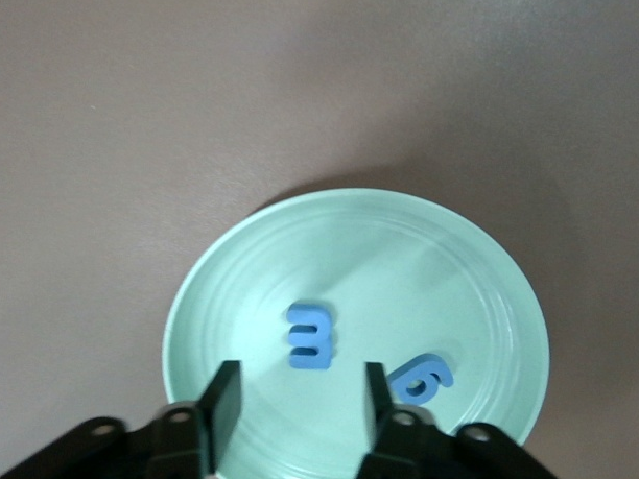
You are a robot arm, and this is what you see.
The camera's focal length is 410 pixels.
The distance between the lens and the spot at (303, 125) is 8.1 inches.
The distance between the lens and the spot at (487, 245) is 7.5 inches.
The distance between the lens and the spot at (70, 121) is 8.3 inches.
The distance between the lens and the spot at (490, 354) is 8.7 inches.
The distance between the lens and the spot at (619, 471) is 9.7 inches.
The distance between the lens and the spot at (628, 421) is 9.4 inches.
